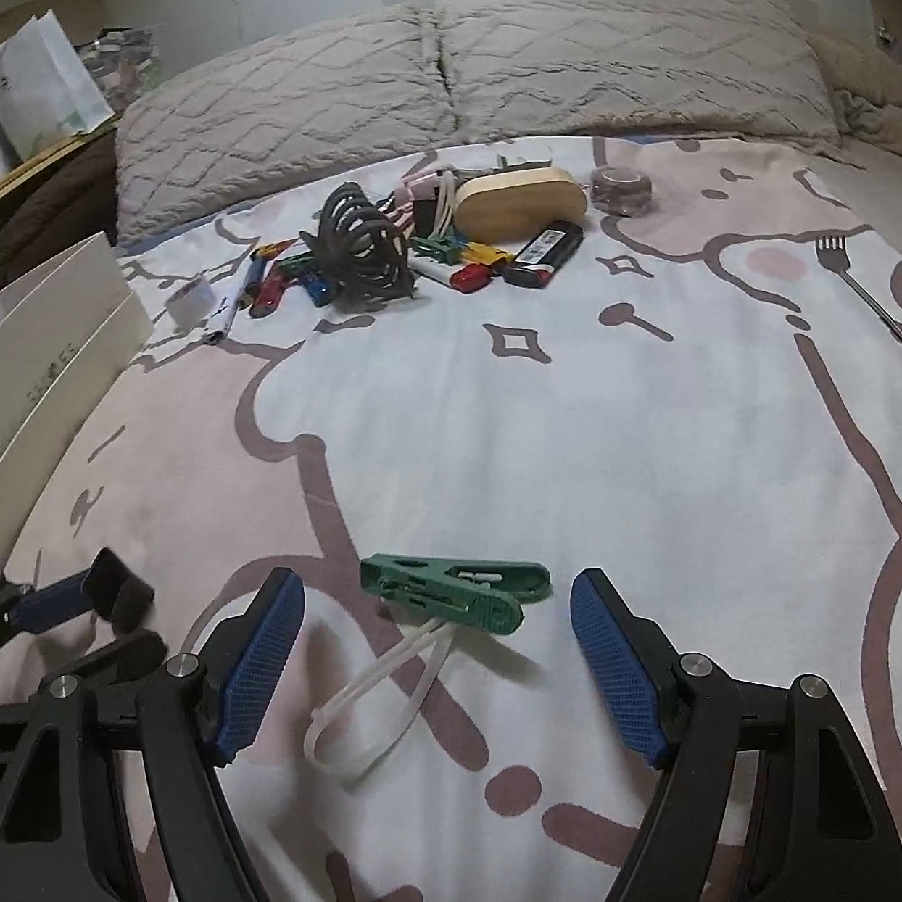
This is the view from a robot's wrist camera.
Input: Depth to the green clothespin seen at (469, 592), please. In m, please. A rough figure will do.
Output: 0.10 metres.
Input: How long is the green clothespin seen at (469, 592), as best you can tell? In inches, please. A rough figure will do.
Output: I'd put the green clothespin seen at (469, 592) at 2 inches.
